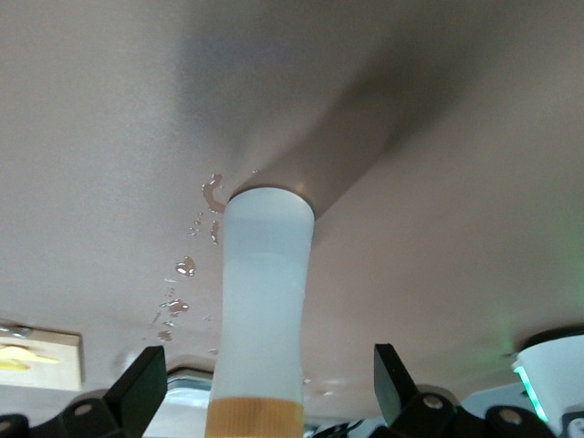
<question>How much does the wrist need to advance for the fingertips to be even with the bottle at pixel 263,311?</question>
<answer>4.7 cm</answer>
